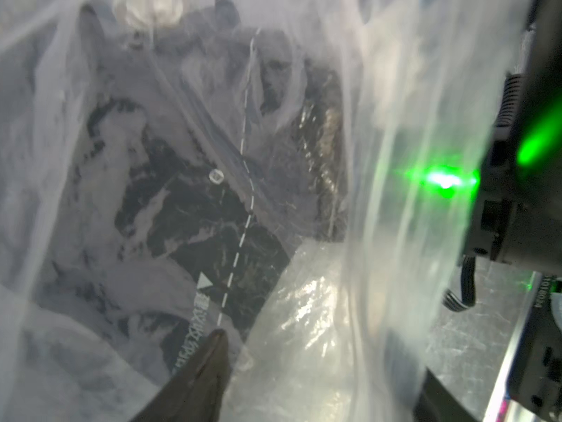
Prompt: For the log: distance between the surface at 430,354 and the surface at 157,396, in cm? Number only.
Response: 21.7

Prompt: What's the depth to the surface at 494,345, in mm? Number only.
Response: 196

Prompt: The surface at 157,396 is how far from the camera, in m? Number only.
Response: 0.065

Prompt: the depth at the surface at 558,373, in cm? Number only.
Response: 18.5

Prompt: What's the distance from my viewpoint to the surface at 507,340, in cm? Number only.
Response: 19.6

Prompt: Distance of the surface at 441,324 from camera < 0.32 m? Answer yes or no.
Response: Yes.

